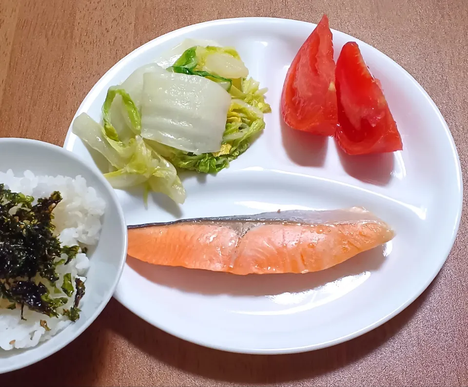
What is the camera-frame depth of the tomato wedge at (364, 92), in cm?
30.0
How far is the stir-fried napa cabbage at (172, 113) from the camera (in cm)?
29.0
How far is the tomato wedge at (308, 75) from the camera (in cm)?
30.0
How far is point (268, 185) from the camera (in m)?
0.298
